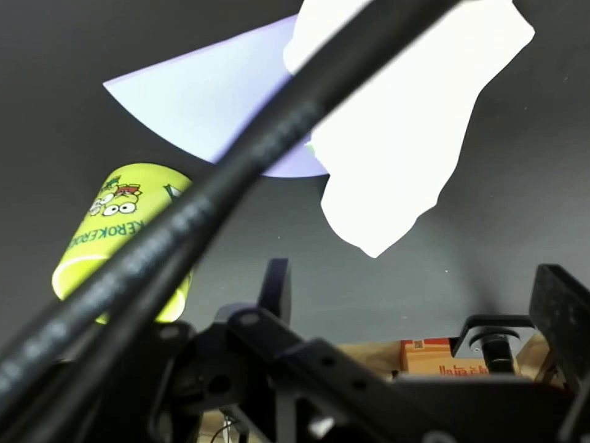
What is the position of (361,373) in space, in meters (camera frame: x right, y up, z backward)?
(0.013, -0.030, -0.088)

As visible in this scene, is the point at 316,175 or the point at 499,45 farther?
the point at 316,175

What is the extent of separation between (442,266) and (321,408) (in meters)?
0.372

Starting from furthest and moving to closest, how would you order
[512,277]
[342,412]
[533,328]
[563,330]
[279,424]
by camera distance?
[533,328] → [512,277] → [563,330] → [279,424] → [342,412]

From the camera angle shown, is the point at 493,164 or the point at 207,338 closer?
the point at 207,338

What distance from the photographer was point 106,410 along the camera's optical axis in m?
0.086

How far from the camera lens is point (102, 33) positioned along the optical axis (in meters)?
0.287

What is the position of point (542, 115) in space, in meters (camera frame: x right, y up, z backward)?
(0.175, 0.075, -0.307)

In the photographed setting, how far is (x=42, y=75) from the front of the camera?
1.017 ft

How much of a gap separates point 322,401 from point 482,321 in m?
0.463

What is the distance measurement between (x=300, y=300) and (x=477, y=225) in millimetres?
198

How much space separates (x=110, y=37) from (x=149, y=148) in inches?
3.29

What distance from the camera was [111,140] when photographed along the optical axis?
0.343m

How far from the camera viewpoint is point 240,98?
1.021 feet

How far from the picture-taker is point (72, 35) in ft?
0.948

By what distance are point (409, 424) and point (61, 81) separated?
1.055ft

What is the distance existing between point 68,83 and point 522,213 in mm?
360

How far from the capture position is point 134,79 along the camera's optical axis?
1.003 feet

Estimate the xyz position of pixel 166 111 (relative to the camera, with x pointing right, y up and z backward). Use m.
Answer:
(-0.089, 0.077, -0.322)

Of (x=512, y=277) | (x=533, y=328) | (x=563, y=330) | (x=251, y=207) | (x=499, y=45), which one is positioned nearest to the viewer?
(x=563, y=330)

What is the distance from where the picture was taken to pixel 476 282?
445mm

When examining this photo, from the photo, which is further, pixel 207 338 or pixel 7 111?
pixel 7 111

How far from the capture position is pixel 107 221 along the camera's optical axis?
31.1 centimetres
